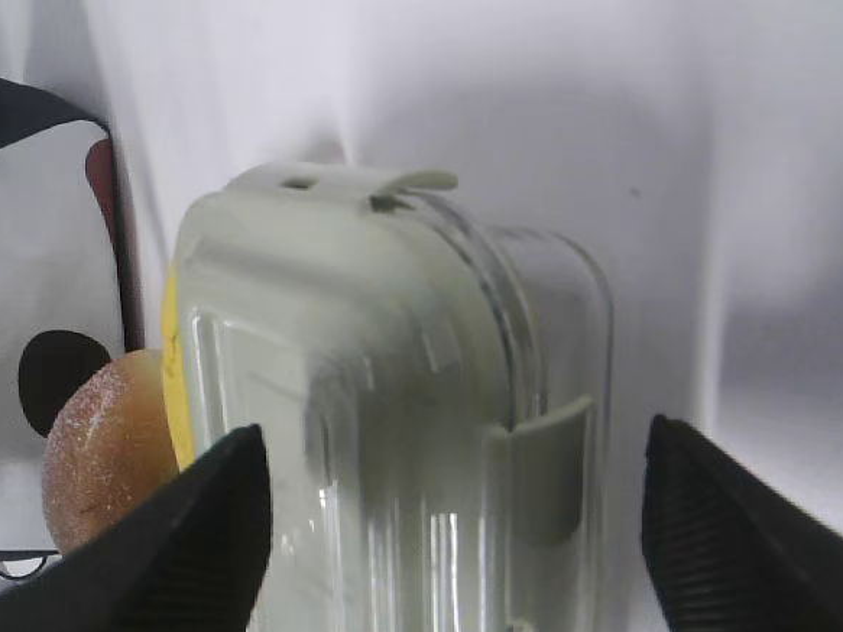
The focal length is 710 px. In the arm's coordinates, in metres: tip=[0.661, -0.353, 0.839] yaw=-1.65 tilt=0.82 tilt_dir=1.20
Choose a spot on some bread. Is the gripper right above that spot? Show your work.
Bread: at (109, 456)
Spot straight below the gripper: (454, 469)
Error right in the image ≈ -0.196 m
Error up in the image ≈ -0.059 m
Image right, in the arm's axes = (cos(yaw), sin(yaw)) = (cos(-1.65), sin(-1.65)) = (-0.079, -0.997)
Image up, in the arm's axes = (-sin(yaw), cos(yaw)) = (0.997, -0.079)
Move = error right × image right + error up × image up = -0.196 × (-0.079, -0.997) + (-0.059) × (0.997, -0.079) = (-0.043, 0.200) m
New position = tip + move = (0.661, -0.353) + (-0.043, 0.200) = (0.618, -0.153) m
Distance to move = √((-0.043)² + 0.200²) = 0.205 m
Lined up (within 0.02 m)? 0.205 ≥ 0.02, so no
